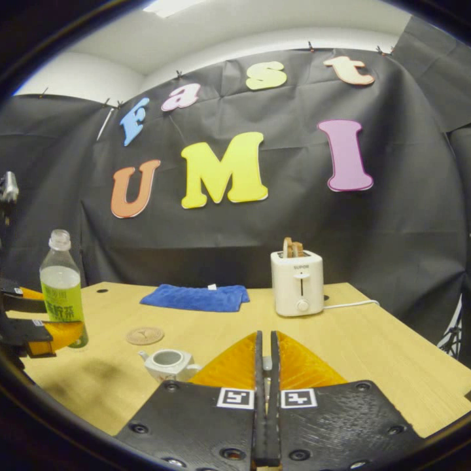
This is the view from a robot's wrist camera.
Operator: Not the length, the width: how wide is the white toaster?
Robot: 13.0 centimetres.
Operator: Who's farther from the camera here, the small white teapot or the white toaster?
Robot: The white toaster.
